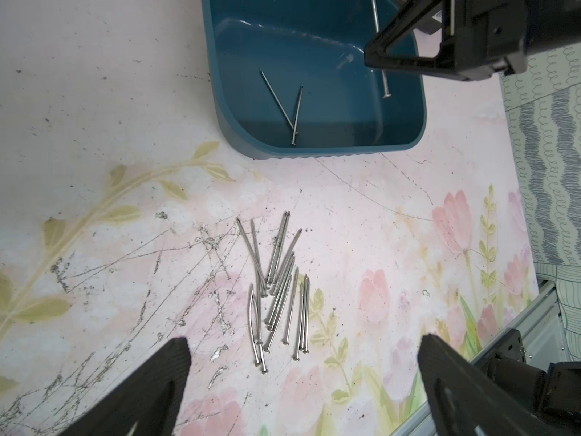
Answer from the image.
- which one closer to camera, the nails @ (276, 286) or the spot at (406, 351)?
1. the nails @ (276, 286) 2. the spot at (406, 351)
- 1
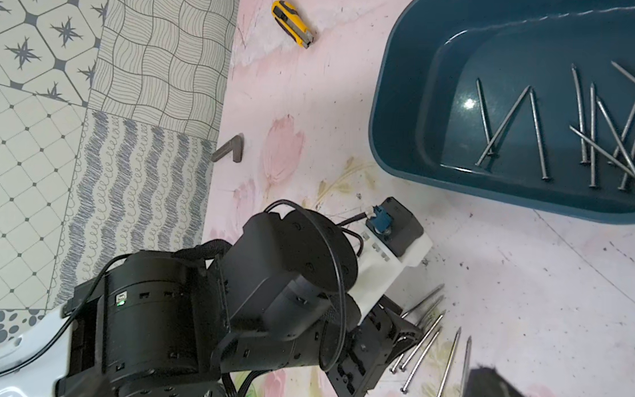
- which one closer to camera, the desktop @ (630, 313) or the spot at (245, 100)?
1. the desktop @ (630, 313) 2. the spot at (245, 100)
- 1
